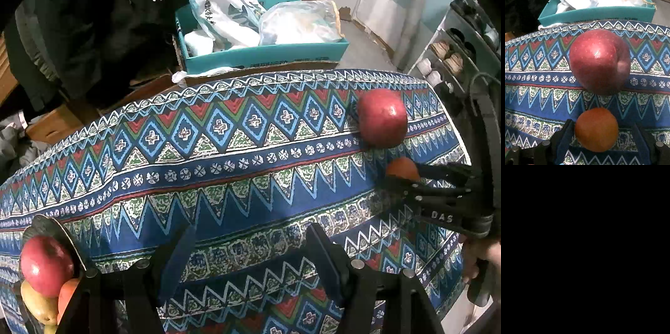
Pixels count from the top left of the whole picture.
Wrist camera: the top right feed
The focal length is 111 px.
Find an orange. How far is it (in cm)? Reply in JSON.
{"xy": [597, 129], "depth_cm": 9.5}
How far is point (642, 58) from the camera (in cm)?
14.9
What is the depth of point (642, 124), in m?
0.131
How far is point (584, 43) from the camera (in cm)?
9.0
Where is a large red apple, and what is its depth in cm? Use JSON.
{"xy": [600, 61], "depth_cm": 8.8}
